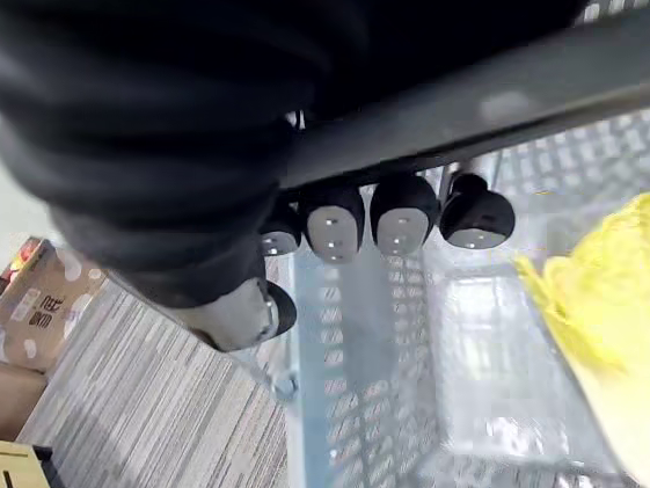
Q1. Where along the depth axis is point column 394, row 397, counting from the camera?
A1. 0.256 m.

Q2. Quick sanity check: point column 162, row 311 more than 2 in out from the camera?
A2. Yes.

